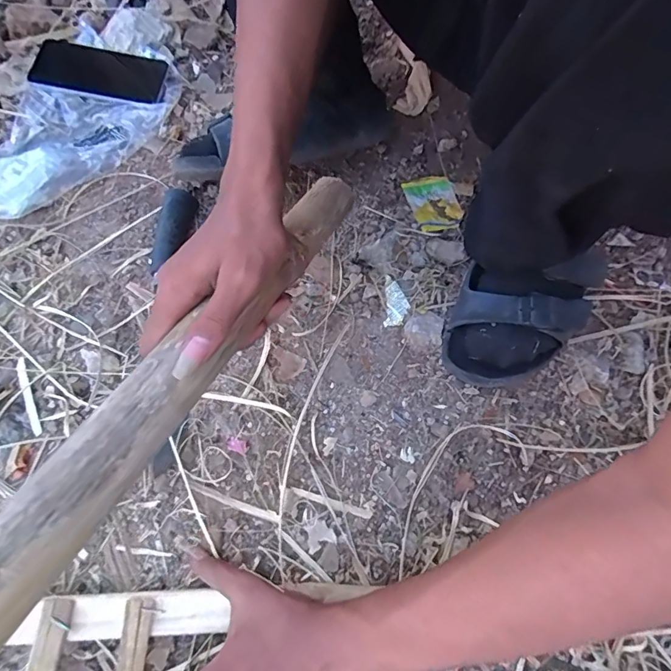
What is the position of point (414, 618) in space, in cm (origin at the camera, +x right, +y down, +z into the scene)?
(4.6, 16.5, 26.1)

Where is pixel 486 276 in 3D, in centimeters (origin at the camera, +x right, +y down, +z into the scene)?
(14.9, -5.8, 44.3)

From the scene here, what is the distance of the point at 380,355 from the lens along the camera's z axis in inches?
17.41

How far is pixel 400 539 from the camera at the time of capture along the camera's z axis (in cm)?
37.0

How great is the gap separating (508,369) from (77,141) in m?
0.57

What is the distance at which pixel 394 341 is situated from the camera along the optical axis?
449 millimetres

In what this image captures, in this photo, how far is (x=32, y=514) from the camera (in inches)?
7.62

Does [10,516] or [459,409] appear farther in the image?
[459,409]

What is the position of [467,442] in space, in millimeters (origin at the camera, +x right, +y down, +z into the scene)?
(123, 99, 415)

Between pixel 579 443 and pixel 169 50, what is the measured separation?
2.278ft

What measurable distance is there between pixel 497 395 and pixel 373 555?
0.19m

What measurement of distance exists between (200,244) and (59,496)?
0.16 meters

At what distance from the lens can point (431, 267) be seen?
18.74 inches

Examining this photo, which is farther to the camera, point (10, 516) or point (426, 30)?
point (426, 30)

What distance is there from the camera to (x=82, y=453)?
21.3cm

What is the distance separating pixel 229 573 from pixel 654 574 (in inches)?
10.56

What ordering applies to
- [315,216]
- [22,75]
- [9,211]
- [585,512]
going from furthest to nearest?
[22,75] > [9,211] > [315,216] > [585,512]

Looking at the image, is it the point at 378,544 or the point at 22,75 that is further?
the point at 22,75

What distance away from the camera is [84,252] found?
47.7 cm

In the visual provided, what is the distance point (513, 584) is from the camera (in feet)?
0.78

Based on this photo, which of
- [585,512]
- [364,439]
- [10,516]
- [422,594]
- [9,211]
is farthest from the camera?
[9,211]

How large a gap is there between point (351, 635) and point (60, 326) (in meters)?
0.37

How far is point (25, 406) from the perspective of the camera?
395mm
